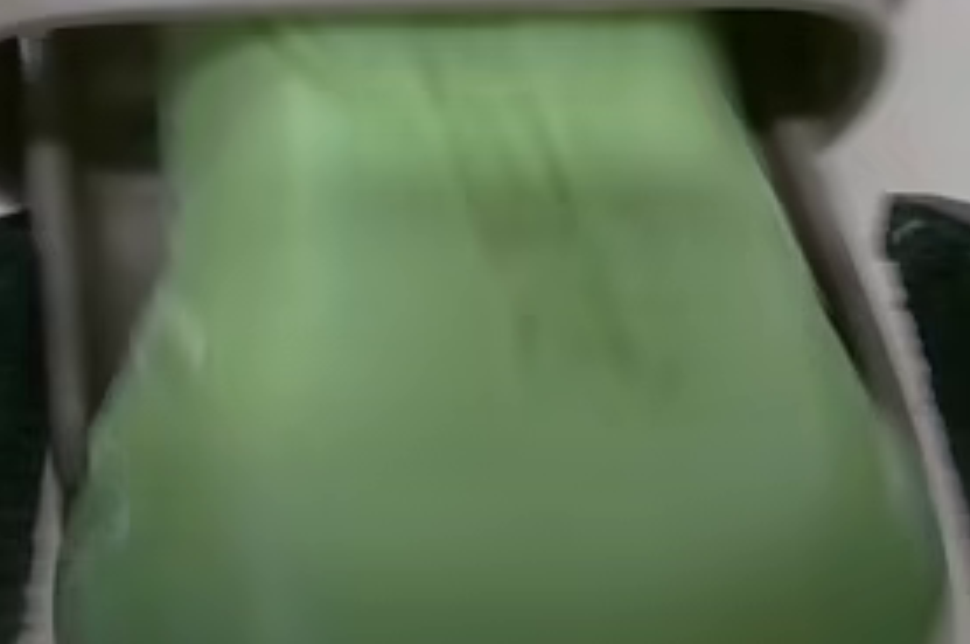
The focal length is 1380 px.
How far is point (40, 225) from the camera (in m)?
0.09
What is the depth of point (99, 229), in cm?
8.9
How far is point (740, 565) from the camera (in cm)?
7.3
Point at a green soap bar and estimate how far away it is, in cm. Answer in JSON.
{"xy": [499, 568], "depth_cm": 7.1}
